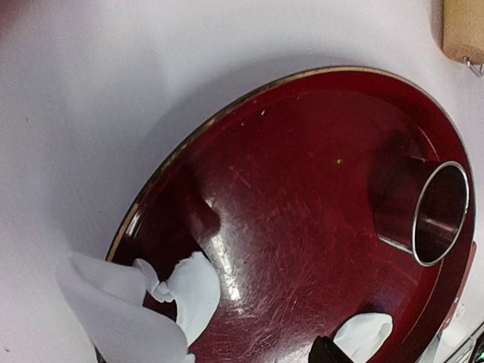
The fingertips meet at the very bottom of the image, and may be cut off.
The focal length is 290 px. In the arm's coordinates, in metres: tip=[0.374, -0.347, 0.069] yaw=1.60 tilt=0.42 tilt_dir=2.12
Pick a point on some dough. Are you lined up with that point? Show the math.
Dough: pixel (142, 337)
Going straight down, the gripper lands at: (194, 283)
Gap right in the image ≈ -0.029 m
Gap up in the image ≈ 0.021 m, after correcting for the viewing angle (in raw pixels, the point is below the landing spot)
Image right, in the arm's axes = (cos(yaw), sin(yaw)) = (cos(1.60), sin(1.60)) = (-0.029, 1.000)
Image up, in the arm's axes = (-sin(yaw), cos(yaw)) = (-1.000, -0.029)
Move = gap right × image right + gap up × image up = -0.029 × (-0.029, 1.000) + 0.021 × (-1.000, -0.029) = (-0.020, -0.030) m
New position = tip + move = (0.374, -0.347) + (-0.020, -0.030) = (0.354, -0.377) m
Distance to move = √((-0.020)² + (-0.030)²) = 0.036 m
Lined up (within 0.02 m)? 0.036 ≥ 0.02, so no
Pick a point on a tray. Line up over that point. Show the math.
Tray: pixel (307, 216)
Going straight down, the gripper lands at: (194, 283)
Gap right in the image ≈ 0.068 m
Gap up in the image ≈ 0.025 m
Image right, in the arm's axes = (cos(yaw), sin(yaw)) = (cos(1.60), sin(1.60)) = (-0.029, 1.000)
Image up, in the arm's axes = (-sin(yaw), cos(yaw)) = (-1.000, -0.029)
Move = gap right × image right + gap up × image up = 0.068 × (-0.029, 1.000) + 0.025 × (-1.000, -0.029) = (-0.027, 0.067) m
New position = tip + move = (0.374, -0.347) + (-0.027, 0.067) = (0.347, -0.280) m
Distance to move = √((-0.027)² + 0.067²) = 0.072 m
Lined up before the move (within 0.02 m)? 0.072 ≥ 0.02, so no
